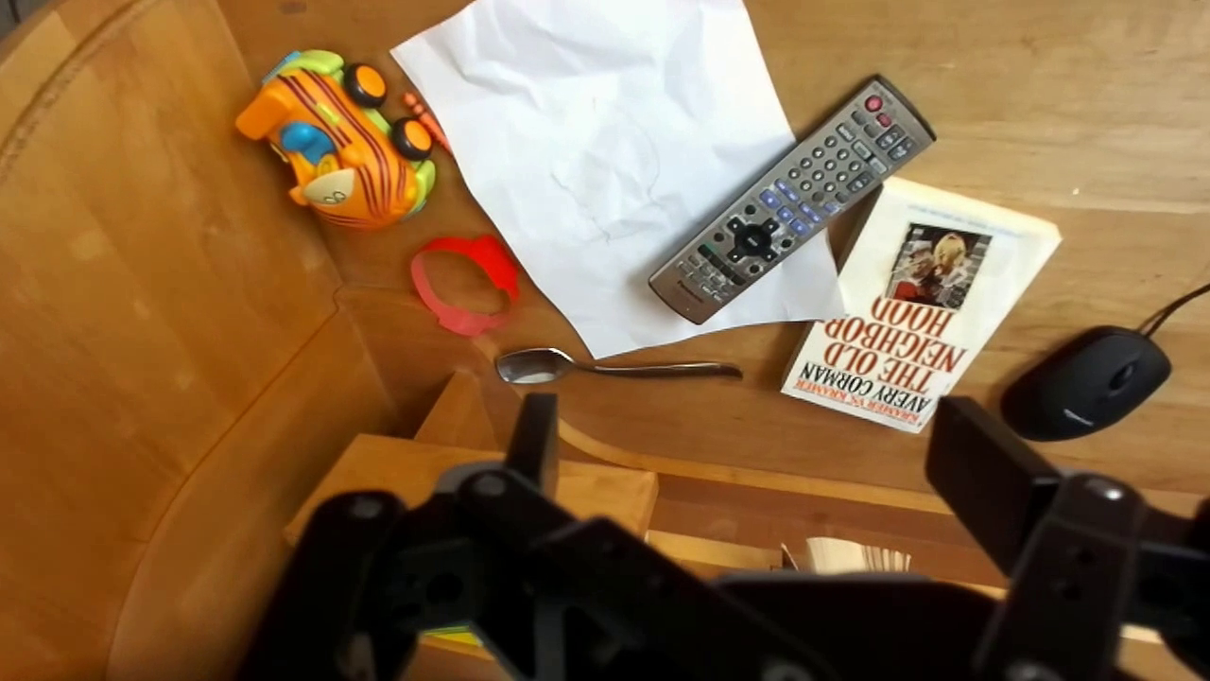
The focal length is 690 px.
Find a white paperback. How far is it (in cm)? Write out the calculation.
Pixel: (947, 253)
Opposite edges: (842, 269), (985, 342)
Apparent span = √((985 − 842)² + (342 − 269)²) = 161 px
True span ≈ 10.6 cm
Depth = focal length × true span / apparent span = 690 × 10.6 / 161 = 45.4 cm
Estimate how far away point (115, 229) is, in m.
0.411
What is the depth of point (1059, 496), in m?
0.114
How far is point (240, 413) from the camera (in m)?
0.505
